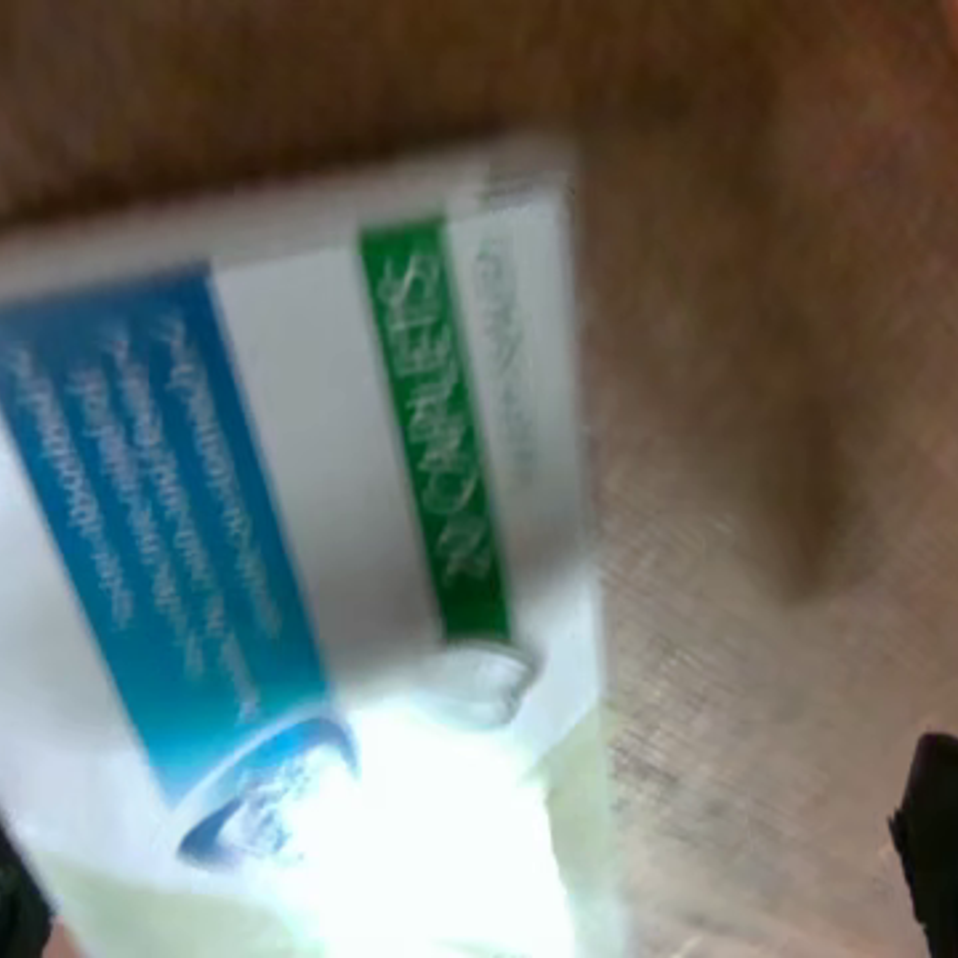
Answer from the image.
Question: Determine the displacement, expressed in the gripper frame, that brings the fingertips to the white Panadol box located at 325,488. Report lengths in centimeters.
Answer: 1.1 cm left, then 4.3 cm up, then 1.3 cm back.

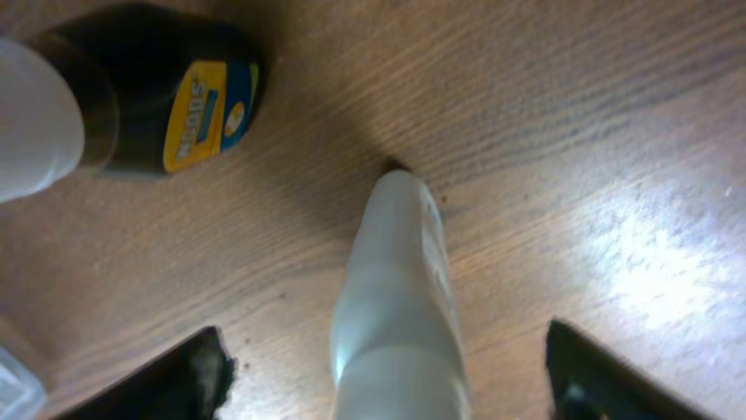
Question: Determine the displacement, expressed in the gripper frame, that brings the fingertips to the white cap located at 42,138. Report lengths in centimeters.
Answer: 5.9 cm left, then 5.4 cm up, then 0.5 cm back.

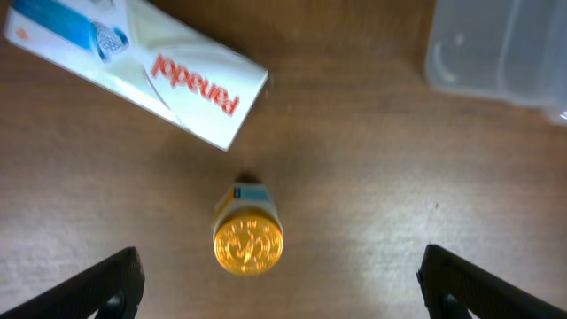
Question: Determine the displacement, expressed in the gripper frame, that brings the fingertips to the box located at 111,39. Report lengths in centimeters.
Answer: 8.7 cm left, then 6.4 cm up, then 8.5 cm forward.

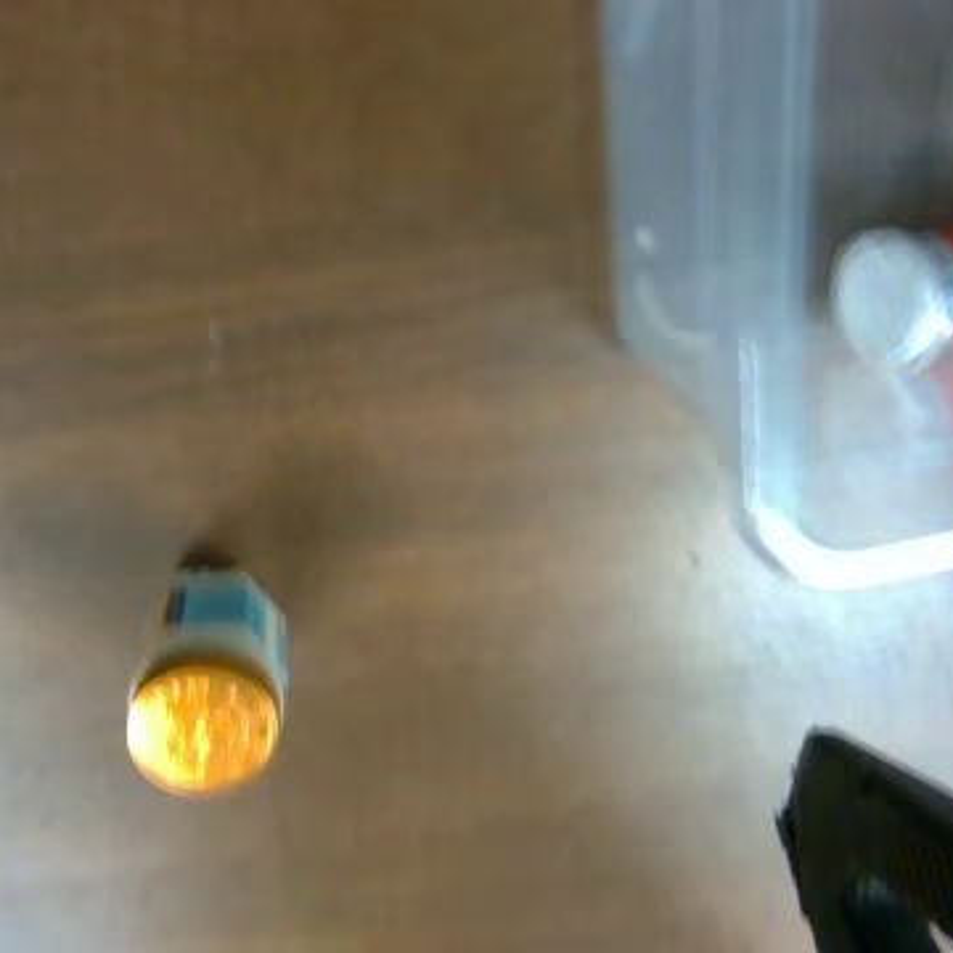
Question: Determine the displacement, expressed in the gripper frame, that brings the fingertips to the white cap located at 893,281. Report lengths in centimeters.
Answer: 13.3 cm right, then 2.1 cm up, then 15.1 cm forward.

